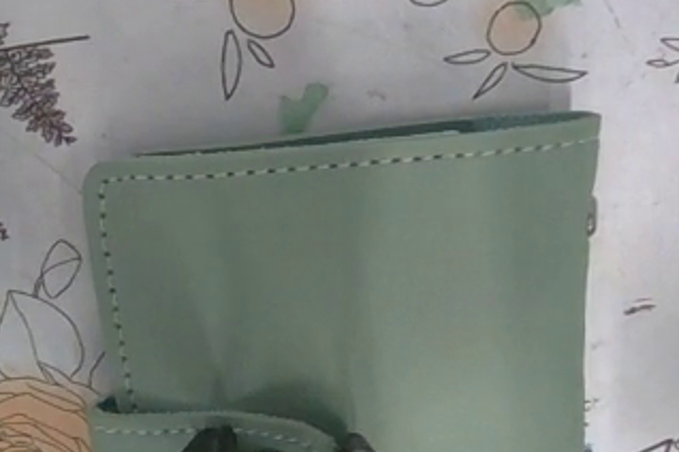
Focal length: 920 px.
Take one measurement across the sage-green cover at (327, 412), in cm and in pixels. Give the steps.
Real size ~ 8.3 cm
Opposite edges: (92, 421), (581, 403)
Apparent size = sqrt((581 - 92)**2 + (421 - 403)**2) = 489 px
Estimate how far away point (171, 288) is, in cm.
14.4
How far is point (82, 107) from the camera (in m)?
0.142
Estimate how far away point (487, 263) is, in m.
0.143
